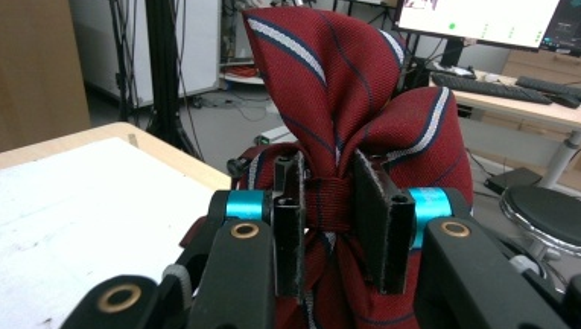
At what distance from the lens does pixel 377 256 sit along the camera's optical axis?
81mm

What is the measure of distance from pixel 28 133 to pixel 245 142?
43.55 inches

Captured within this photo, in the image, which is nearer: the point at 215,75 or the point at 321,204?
the point at 321,204

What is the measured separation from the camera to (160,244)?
402mm

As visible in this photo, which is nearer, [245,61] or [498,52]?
[498,52]

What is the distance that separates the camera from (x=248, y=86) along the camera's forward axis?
9.878 ft

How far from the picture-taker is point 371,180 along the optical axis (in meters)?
0.09

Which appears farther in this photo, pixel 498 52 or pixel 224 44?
pixel 224 44

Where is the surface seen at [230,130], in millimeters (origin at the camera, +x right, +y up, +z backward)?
(-397, 226, -2197)

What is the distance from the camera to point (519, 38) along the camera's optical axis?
1.34 m

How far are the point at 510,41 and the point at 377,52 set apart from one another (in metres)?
1.60

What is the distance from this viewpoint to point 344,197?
10.1 cm

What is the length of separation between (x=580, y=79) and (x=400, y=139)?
241.4cm

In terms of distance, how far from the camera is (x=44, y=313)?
31.1 cm

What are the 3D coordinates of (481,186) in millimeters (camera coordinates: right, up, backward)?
(1127, -131, -1928)

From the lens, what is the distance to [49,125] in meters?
1.71

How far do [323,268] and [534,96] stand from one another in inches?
58.59
